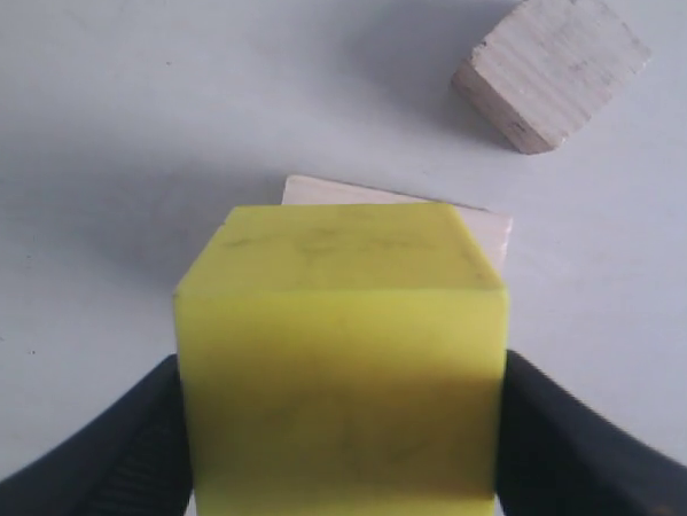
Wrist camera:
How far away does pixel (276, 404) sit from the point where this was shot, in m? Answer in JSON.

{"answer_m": 0.10}

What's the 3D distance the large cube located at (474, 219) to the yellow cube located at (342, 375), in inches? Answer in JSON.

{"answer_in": 5}

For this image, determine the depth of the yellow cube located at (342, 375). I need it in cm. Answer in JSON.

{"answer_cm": 10}

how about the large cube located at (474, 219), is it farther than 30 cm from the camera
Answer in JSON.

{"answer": false}

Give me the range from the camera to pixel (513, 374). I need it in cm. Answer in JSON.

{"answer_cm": 10}

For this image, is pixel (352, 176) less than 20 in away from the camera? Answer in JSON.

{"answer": true}

